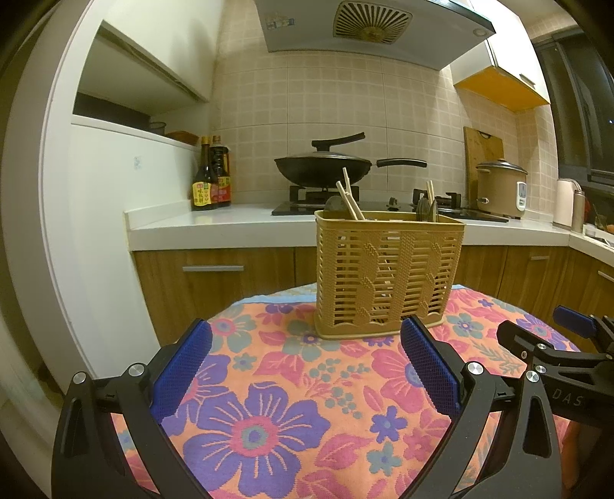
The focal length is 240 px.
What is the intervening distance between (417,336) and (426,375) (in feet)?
0.060

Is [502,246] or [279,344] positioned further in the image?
[502,246]

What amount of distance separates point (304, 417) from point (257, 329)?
14.6 centimetres

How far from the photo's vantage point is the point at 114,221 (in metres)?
0.392

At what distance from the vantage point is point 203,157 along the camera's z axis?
2.405ft

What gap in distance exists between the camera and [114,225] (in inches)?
15.40

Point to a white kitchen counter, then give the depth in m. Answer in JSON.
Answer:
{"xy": [214, 227], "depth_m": 0.440}

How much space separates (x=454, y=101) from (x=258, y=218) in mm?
1210

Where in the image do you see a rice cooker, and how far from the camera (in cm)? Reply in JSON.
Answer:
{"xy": [500, 188], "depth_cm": 71.7}

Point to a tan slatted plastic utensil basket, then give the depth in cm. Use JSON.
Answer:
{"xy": [387, 276], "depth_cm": 25.3}

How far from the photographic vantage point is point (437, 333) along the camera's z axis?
268 millimetres

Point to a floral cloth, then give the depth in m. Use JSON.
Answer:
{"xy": [291, 403], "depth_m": 0.181}

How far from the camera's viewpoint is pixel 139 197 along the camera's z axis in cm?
48.3

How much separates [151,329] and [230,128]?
0.865 metres

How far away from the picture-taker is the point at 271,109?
35.21 inches

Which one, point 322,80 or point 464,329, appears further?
point 322,80

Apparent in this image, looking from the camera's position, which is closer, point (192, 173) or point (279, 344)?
point (279, 344)

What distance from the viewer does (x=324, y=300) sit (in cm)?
26.5

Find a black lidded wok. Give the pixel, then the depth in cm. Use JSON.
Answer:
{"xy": [322, 165], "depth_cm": 61.0}

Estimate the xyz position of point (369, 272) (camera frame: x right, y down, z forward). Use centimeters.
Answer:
(6.8, 2.0, 25.0)

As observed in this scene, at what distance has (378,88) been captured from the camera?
0.868 meters

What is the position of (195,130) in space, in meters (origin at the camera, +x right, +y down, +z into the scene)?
(-0.502, -0.563, 0.877)
